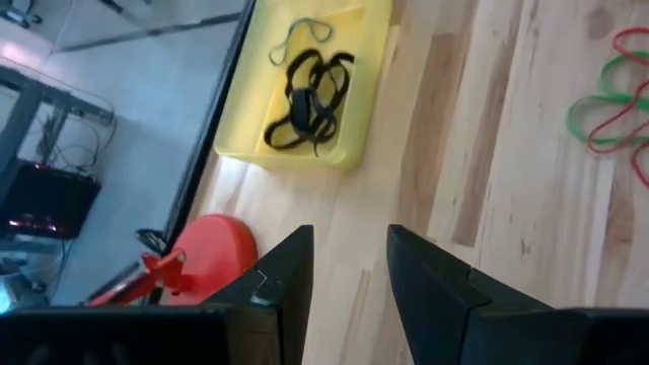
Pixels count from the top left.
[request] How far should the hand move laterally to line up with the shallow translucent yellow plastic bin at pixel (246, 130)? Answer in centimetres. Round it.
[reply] left by 12
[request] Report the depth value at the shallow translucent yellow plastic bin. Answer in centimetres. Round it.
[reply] 46
